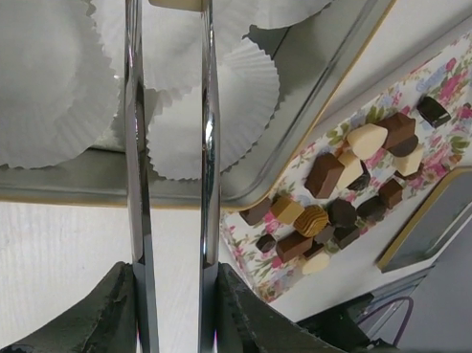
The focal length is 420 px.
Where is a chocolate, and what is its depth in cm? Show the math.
Location: (327, 168)
Opposite edges: (313, 195), (334, 155)
Apparent size = √((334 − 313)² + (195 − 155)²) = 45 px
Real size ≈ 3.7 cm
Distance = focal length × real size ÷ apparent size = 420 × 3.7 ÷ 45 = 34.5 cm
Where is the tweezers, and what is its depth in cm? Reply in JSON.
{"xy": [139, 205], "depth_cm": 12.3}
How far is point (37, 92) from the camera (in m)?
0.185
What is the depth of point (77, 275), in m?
0.303
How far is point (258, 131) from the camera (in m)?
0.248
